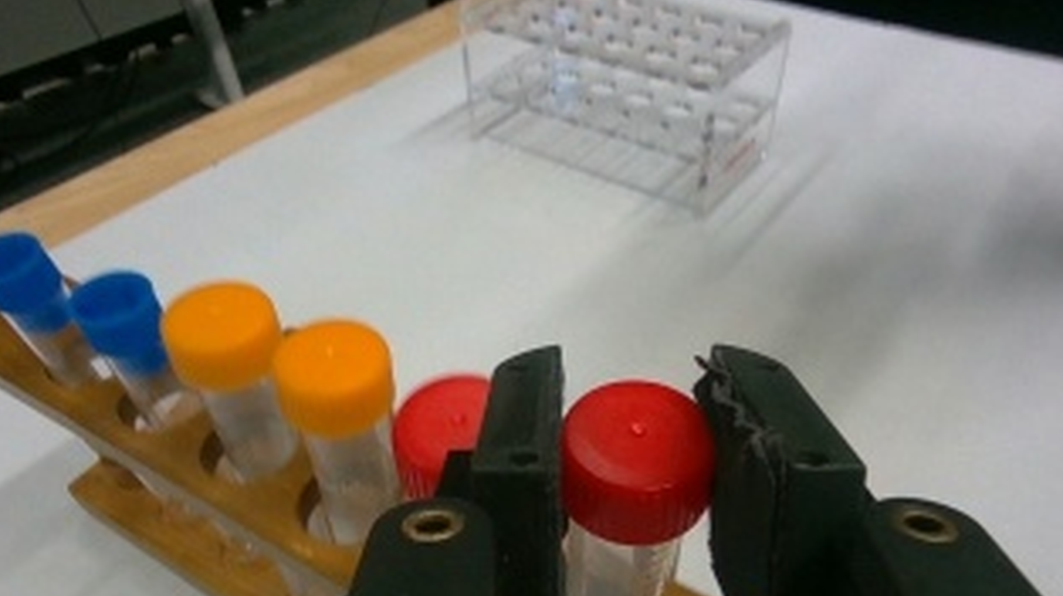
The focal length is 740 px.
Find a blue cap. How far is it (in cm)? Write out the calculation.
Location: (113, 303)
Edges: (113, 272), (121, 363)
Size in pixels = √((121 - 113)² + (363 - 272)²) = 91 px
True size ≈ 1.9 cm
Distance = focal length × true size / size in pixels = 740 × 1.9 / 91 = 15.5 cm
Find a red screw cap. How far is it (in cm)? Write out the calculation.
Location: (638, 462)
Edges: (638, 384), (638, 543)
Size in pixels = 543 - 384 = 159 px
True size ≈ 1.9 cm
Distance = focal length × true size / size in pixels = 740 × 1.9 / 159 = 8.8 cm
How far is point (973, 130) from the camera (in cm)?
43.0
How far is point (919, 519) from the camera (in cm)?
7.1
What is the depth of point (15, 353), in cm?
19.2
